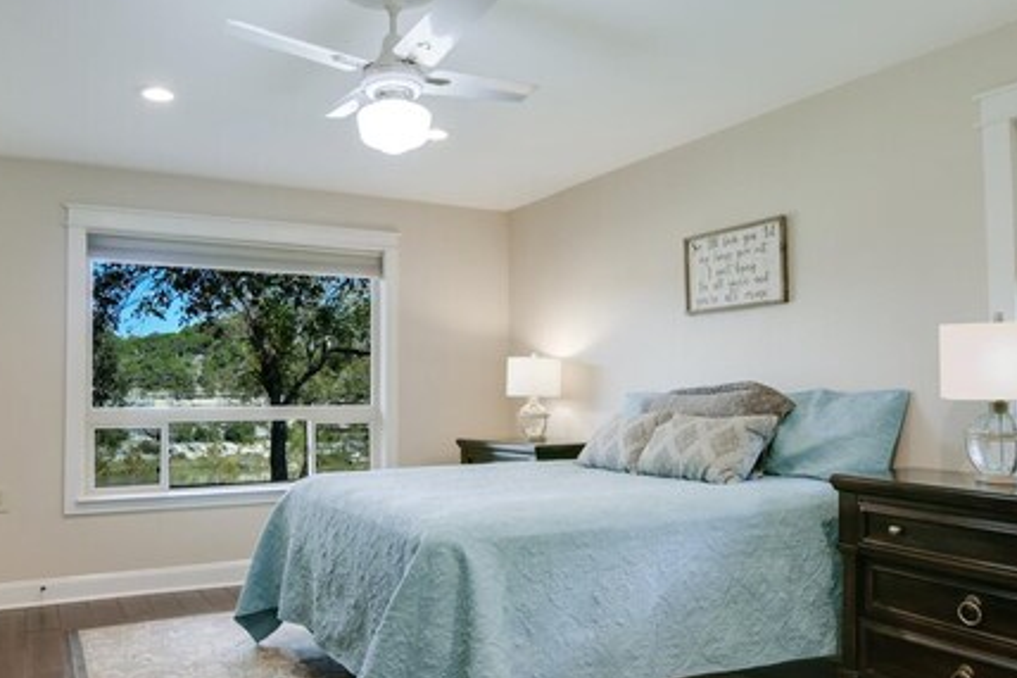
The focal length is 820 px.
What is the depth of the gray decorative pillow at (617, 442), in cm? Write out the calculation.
Edge pixels: (577, 459), (669, 417)
Real size ≈ 44.5 cm
Size in the image = √((669 - 577)² + (459 - 417)²) = 101 px
Depth = focal length × real size / size in the image = 820 × 44.5 / 101 = 361.3 cm
